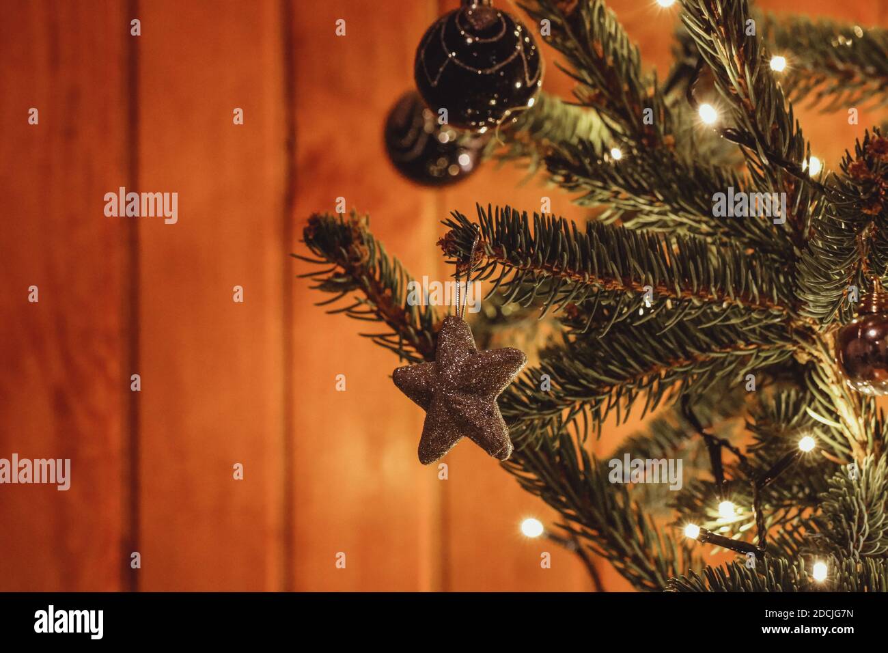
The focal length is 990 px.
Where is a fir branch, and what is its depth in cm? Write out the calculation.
Location: (634, 373)
Edges: (503, 408), (789, 333)
Apparent span = √((789 − 503)² + (408 − 333)²) = 296 px
Physical span ≈ 10.5 cm
Distance from the camera = focal length × physical span ÷ apparent span = 990 × 10.5 ÷ 296 = 35.1 cm
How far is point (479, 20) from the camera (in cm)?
37.5
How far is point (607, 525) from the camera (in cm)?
37.5
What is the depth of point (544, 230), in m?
0.328
